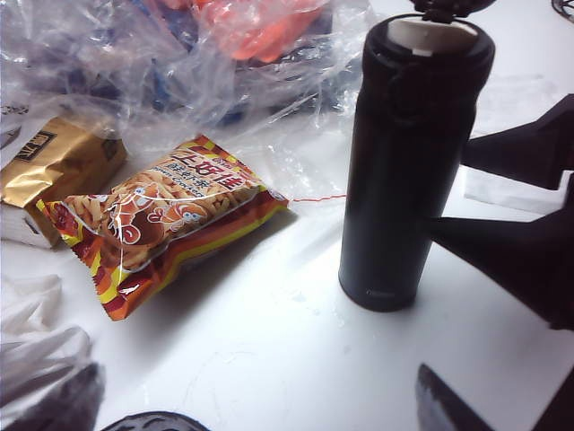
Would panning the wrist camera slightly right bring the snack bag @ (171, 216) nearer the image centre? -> no
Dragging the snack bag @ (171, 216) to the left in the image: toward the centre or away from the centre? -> away from the centre
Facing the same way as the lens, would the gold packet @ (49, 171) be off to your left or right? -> left
